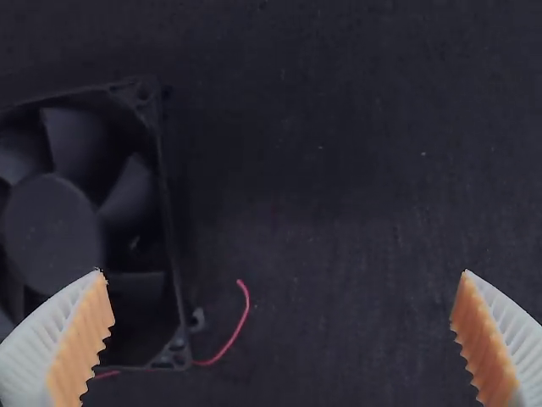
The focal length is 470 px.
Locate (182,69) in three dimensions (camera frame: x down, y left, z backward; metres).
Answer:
(-0.051, 0.034, -0.157)

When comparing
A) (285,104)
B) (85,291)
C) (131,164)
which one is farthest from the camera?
(285,104)

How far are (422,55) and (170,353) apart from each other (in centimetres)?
13.7

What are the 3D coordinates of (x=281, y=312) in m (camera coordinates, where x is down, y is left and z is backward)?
(0.037, -0.002, -0.175)

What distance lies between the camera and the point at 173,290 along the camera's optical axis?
14.3 cm

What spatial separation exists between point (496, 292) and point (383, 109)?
0.078 m

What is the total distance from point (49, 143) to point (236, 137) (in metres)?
0.066

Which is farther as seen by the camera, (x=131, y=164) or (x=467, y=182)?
(x=467, y=182)

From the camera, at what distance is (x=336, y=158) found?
0.534ft

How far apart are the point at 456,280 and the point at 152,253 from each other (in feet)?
0.379

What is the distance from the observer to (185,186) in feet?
0.541

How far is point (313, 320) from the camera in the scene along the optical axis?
17.5 cm

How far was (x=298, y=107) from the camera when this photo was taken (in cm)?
15.9

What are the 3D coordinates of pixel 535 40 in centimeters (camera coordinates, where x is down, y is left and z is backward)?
(-7.2, -10.7, -15.1)

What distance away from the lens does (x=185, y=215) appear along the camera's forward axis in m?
0.167

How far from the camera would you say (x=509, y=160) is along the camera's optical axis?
16.2cm

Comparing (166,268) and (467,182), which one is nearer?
(166,268)

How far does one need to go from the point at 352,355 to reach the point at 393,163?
0.078 meters

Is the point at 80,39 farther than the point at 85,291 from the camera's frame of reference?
Yes

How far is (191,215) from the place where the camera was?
16.7 centimetres

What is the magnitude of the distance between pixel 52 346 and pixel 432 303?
0.140m

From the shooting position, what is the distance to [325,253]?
0.170 m

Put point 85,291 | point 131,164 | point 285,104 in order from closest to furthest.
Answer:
point 85,291 → point 131,164 → point 285,104
